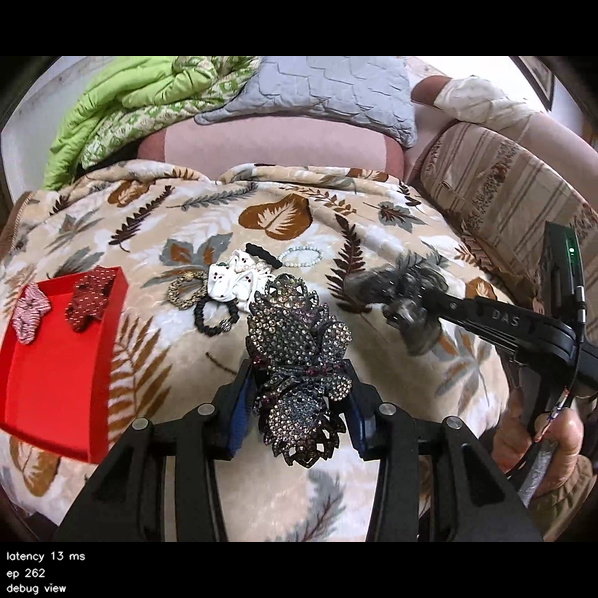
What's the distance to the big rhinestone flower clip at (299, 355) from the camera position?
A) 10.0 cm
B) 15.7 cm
A) 10.0 cm
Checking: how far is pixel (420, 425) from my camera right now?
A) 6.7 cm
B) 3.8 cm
A) 6.7 cm
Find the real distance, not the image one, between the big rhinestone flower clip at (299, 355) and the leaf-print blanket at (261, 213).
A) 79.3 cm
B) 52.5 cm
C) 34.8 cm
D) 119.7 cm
C) 34.8 cm
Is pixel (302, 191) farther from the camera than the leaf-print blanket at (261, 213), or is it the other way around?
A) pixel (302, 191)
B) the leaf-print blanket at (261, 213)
A) pixel (302, 191)
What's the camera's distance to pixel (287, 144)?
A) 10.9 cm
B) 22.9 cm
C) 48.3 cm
C) 48.3 cm
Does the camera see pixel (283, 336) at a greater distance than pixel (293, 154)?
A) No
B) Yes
A) No
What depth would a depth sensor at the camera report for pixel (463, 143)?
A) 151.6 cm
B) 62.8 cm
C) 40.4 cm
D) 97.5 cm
C) 40.4 cm
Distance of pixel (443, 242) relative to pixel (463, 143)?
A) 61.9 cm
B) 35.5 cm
B) 35.5 cm
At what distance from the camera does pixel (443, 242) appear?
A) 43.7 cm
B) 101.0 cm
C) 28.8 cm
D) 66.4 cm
A) 43.7 cm
